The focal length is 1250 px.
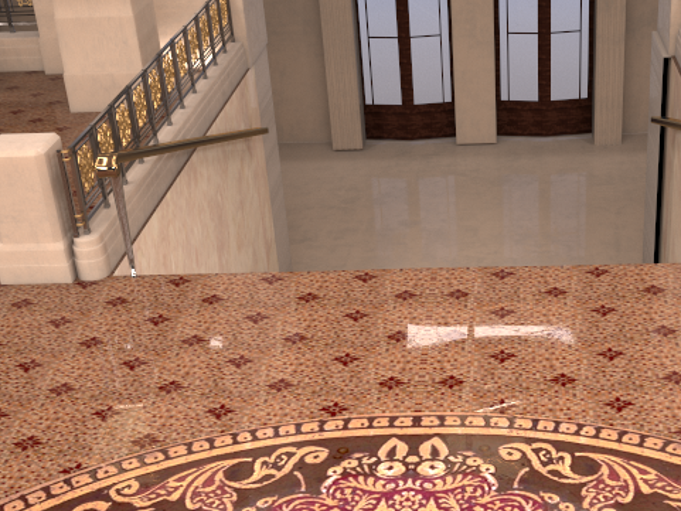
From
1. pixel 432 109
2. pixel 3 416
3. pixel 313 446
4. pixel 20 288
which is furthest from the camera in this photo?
pixel 432 109

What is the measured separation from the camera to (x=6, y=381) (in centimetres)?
671

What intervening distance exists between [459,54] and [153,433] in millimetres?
13856

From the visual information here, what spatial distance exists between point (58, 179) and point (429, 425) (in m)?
3.11

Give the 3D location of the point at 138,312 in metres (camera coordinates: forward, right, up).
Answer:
(7.41, -1.16, -0.34)

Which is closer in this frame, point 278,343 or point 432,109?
point 278,343

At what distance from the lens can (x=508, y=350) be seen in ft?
21.6

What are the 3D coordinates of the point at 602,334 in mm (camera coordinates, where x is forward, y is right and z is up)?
(6660, 1409, -416)

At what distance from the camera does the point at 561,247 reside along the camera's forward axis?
15.7 m

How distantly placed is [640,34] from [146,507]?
15.3 meters

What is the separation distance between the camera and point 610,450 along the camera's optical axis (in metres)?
5.57

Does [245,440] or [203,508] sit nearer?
[203,508]

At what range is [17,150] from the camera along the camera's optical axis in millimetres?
7649

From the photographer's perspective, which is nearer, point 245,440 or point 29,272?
point 245,440

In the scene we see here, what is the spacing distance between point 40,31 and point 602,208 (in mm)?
7684

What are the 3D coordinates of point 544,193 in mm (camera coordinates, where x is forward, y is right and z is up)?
(17486, 2828, 860)

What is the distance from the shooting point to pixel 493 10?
18.8m

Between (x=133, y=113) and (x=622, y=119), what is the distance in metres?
11.6

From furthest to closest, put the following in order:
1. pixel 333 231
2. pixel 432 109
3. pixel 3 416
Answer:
pixel 432 109, pixel 333 231, pixel 3 416

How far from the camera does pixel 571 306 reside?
7.02 metres

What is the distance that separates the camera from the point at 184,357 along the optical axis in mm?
6806

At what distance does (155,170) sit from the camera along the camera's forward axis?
360 inches

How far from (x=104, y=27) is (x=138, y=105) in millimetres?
2194
